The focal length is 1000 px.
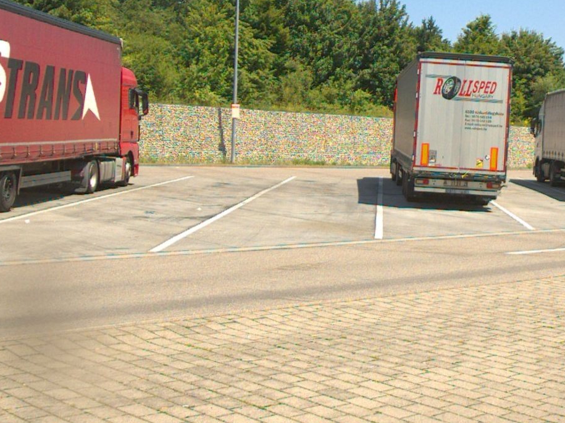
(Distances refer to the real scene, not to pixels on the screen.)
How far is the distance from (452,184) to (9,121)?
1171cm

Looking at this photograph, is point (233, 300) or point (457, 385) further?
point (233, 300)

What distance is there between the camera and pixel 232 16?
55575 mm

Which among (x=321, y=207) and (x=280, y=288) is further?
(x=321, y=207)

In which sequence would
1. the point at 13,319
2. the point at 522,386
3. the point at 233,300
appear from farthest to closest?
1. the point at 233,300
2. the point at 13,319
3. the point at 522,386

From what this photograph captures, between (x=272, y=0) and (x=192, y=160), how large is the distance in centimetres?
1265

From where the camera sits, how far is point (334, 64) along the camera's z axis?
57.2 meters

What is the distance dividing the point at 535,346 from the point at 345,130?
46.9 m

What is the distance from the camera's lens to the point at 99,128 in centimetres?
2680

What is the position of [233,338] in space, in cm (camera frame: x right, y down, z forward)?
(-36, 91, 767)

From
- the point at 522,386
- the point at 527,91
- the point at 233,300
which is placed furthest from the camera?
the point at 527,91

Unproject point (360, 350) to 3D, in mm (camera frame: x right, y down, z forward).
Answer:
(565, 964, 7272)

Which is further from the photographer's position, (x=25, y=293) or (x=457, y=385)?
(x=25, y=293)

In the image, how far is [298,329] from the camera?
8065 mm

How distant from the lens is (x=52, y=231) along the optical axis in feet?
59.4

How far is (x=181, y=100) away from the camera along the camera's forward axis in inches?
1983

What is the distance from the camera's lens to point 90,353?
23.2 ft

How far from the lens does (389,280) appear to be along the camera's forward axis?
39.8ft

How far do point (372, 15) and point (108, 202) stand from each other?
39.1 meters

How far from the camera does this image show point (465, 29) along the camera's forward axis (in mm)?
69237

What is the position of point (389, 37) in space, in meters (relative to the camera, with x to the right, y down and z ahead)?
(6.56, -10.16, 60.60)

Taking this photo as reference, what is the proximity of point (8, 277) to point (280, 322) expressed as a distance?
5275 mm

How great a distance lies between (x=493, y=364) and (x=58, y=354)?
9.73 ft
